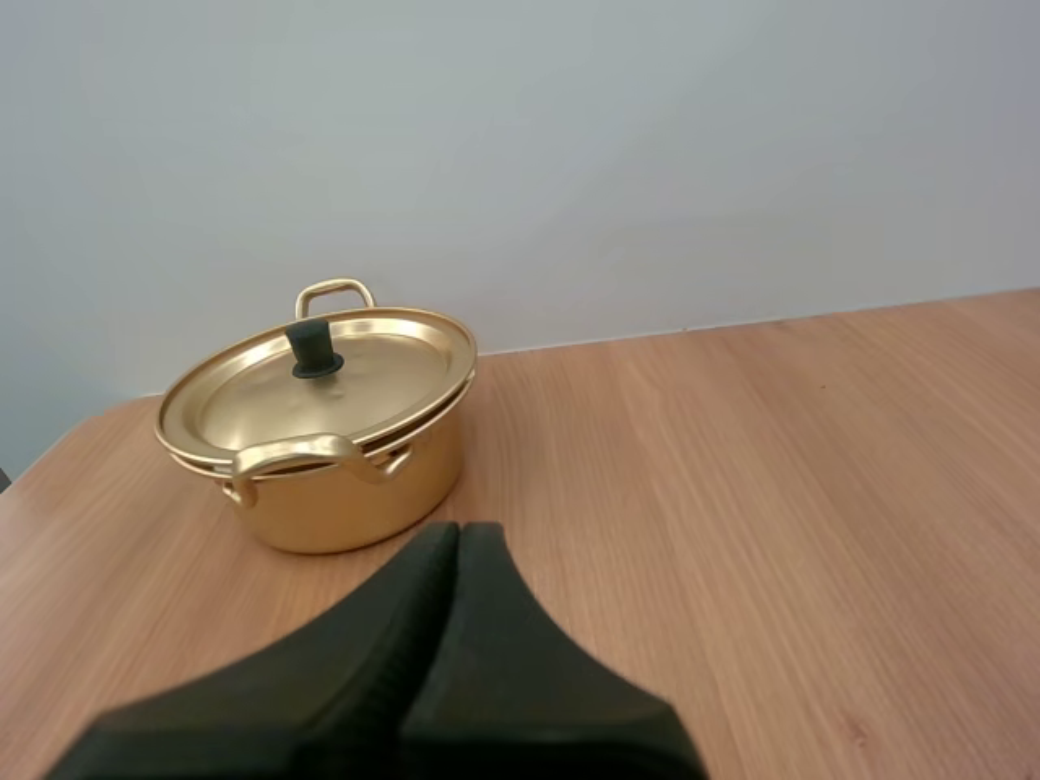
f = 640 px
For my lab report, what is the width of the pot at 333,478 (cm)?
15.4cm
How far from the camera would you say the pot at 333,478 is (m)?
0.289m
